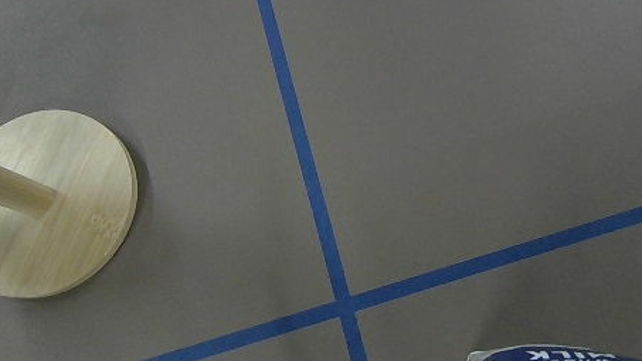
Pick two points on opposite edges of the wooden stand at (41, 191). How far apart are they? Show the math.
Real size ≈ 12.6 cm
Edge pixels: (41, 112), (41, 296)
Apparent size = 296 - 112 = 184 px
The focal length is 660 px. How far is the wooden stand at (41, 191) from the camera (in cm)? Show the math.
Distance = focal length × real size / apparent size = 660 × 12.6 / 184 = 45.2 cm
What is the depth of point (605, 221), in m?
0.434
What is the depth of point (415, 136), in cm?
45.8
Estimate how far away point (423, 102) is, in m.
0.465
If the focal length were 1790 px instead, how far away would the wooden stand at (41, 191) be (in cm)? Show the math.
Distance = focal length × real size / apparent size = 1790 × 12.6 / 184 = 122.6 cm
